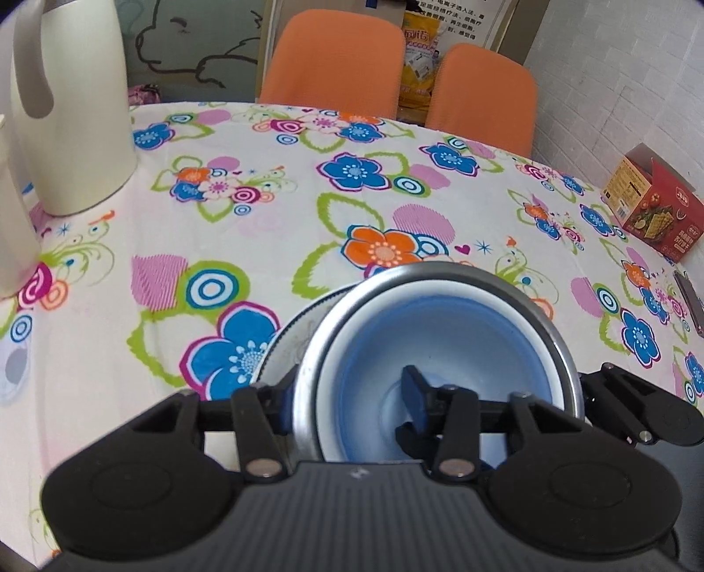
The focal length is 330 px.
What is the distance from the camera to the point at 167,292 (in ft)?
0.662

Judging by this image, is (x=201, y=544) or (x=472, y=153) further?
(x=472, y=153)

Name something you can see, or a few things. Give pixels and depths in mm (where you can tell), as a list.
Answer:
- plate (286, 348): 150 mm
- red cracker box (651, 211)
- table (273, 247): 249 mm
- blue bowl (418, 343): 150 mm
- metal bowl (550, 326)

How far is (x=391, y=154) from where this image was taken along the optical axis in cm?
39.0

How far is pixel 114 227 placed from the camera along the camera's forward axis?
8.83 inches

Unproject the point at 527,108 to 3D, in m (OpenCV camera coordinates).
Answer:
(0.522, -0.587, 0.827)

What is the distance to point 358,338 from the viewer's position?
0.128 m

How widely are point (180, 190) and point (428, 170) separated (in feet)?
0.941

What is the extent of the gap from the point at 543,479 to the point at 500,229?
0.330m

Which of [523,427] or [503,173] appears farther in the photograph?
[503,173]

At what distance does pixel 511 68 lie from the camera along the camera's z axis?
759 millimetres

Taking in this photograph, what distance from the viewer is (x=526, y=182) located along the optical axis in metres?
0.447

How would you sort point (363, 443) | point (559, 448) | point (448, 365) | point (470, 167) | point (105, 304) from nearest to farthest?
point (559, 448) < point (363, 443) < point (448, 365) < point (105, 304) < point (470, 167)

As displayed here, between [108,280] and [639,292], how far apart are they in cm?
61.1

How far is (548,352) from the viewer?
13.9 cm

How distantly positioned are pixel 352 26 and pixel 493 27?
0.761m

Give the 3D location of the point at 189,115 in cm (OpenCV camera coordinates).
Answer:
(-25.0, -25.4, 37.1)

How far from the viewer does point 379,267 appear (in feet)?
0.851
